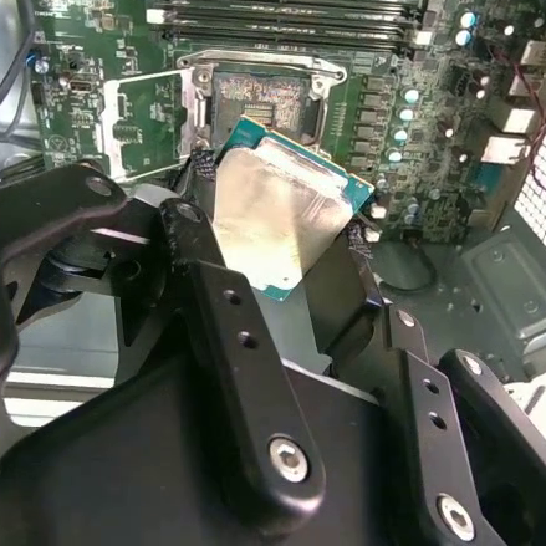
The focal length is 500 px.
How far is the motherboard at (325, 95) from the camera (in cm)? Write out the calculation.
Physical size ~ 29.7 cm
Endpoints: (32, 95), (524, 95)
Apparent size = 524 - 32 = 492 px
Depth = focal length * physical size / apparent size = 500 * 29.7 / 492 = 30.2 cm
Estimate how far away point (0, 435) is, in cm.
6.1
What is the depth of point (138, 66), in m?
0.298
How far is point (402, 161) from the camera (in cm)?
33.1
